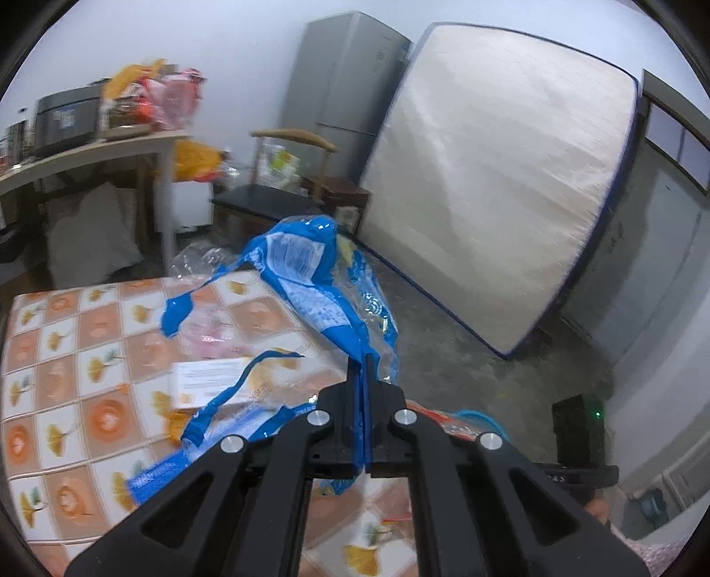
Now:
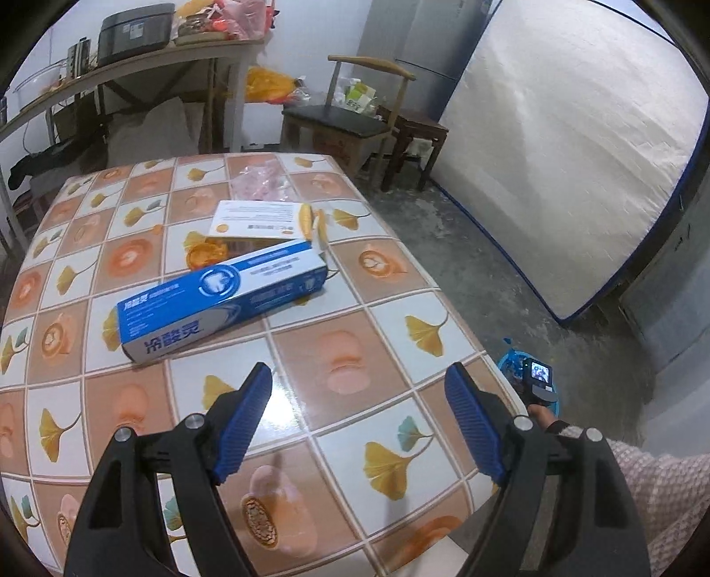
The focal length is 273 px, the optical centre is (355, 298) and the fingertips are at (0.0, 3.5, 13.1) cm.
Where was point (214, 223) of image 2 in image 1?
[176, 390]
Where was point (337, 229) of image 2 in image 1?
[281, 372]
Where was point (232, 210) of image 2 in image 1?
[189, 375]
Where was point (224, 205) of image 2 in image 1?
[181, 369]
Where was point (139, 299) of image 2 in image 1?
[146, 478]
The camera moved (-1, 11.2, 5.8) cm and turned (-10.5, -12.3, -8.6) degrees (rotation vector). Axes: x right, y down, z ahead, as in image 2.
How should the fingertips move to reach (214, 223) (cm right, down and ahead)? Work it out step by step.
Same point in image 1: (176, 390)
Lens distortion: too large to triangulate
Estimated depth ≈ 25.6 cm
Right of the camera ≈ -15.1 cm
Down from the camera ≈ -8.0 cm
Offset = (right, down, depth) - fingertips = (-15.1, -8.0, 25.6) - (0.0, 3.5, 13.1) = (-15.1, -11.5, 12.5) cm
Would closing now pinch that exact spot? no
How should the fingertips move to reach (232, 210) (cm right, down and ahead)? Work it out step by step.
Same point in image 1: (189, 375)
Lens distortion: too large to triangulate
Estimated depth ≈ 27.6 cm
Right of the camera ≈ -14.0 cm
Down from the camera ≈ -10.0 cm
Offset = (right, down, depth) - fingertips = (-14.0, -10.0, 27.6) - (0.0, 3.5, 13.1) = (-14.0, -13.5, 14.5) cm
Would closing now pinch that exact spot? no
